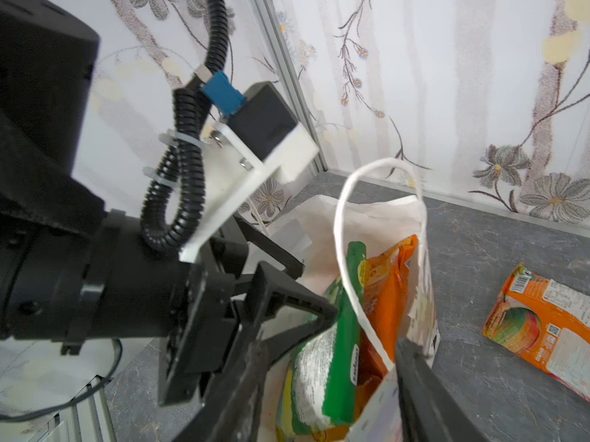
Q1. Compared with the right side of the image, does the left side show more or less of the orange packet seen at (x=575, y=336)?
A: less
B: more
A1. A

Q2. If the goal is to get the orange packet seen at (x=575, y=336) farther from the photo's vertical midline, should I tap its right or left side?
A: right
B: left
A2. B

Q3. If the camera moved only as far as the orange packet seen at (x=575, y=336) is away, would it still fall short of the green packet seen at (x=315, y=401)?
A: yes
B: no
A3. B

